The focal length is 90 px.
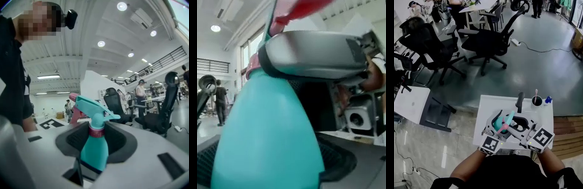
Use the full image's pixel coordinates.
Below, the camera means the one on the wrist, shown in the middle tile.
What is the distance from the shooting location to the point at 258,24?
3.62 meters

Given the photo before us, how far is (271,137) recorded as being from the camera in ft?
0.21

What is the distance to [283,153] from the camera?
65 millimetres

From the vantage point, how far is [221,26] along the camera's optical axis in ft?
11.60

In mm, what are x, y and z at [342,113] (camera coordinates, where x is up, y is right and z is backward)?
(-26, 69, -130)

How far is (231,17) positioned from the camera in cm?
323.0

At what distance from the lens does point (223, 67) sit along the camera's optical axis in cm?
471.6

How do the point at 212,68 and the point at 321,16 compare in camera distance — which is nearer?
the point at 321,16

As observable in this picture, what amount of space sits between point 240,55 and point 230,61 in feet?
3.15

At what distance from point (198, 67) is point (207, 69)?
51.8 centimetres

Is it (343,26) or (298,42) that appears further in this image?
(343,26)

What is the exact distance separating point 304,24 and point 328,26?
71.3cm

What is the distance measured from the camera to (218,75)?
14.308 feet

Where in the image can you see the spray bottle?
[268,161]

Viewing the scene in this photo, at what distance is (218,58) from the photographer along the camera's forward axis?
442.4 centimetres

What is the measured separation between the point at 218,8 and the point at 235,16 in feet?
2.93

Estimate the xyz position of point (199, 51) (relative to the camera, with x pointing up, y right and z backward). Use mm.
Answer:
(2407, -4943, -3382)

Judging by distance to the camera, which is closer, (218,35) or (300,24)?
(300,24)
